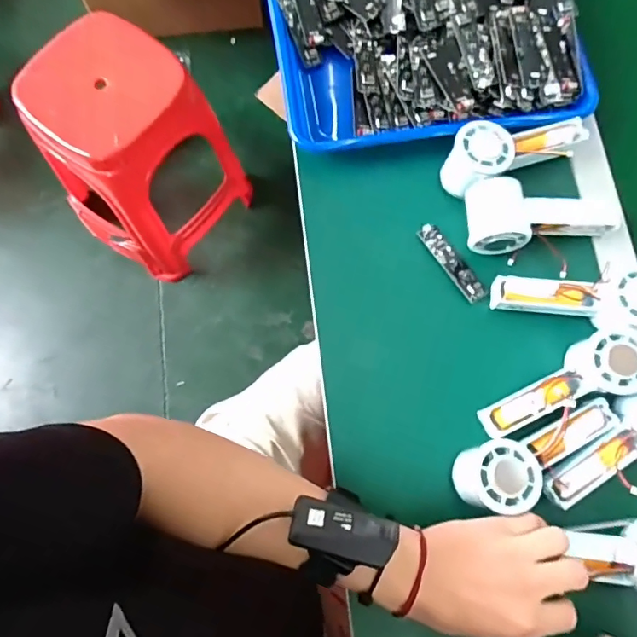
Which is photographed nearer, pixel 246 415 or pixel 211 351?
pixel 246 415

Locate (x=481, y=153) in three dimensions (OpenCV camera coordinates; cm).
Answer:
(15.6, -15.9, 47.3)

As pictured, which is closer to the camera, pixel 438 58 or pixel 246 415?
pixel 438 58

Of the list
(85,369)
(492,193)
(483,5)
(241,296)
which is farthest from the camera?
(241,296)

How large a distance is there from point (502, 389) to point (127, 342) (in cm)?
100.0

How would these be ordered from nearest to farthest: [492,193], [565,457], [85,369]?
[565,457], [492,193], [85,369]

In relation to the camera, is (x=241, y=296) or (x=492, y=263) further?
(x=241, y=296)

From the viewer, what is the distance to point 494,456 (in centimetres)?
40.4

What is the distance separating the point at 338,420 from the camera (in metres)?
0.48

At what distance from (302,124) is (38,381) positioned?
1.00 meters

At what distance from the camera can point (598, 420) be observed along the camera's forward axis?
439 millimetres

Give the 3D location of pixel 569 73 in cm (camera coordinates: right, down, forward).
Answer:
(26.7, -26.1, 52.6)

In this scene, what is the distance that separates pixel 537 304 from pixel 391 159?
21.1 cm

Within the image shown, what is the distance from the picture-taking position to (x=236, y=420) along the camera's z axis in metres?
0.65

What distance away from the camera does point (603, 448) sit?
43.0 centimetres

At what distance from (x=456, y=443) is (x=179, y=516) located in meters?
0.28

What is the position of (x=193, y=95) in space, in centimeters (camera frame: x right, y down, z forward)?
(-23.9, -42.4, 93.8)

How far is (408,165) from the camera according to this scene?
52.6cm

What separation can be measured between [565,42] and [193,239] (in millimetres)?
881

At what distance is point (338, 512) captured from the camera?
1.107 ft

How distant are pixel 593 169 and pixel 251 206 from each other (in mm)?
952

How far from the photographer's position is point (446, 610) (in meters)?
0.36

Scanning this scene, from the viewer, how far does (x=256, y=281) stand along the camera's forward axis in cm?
140.6
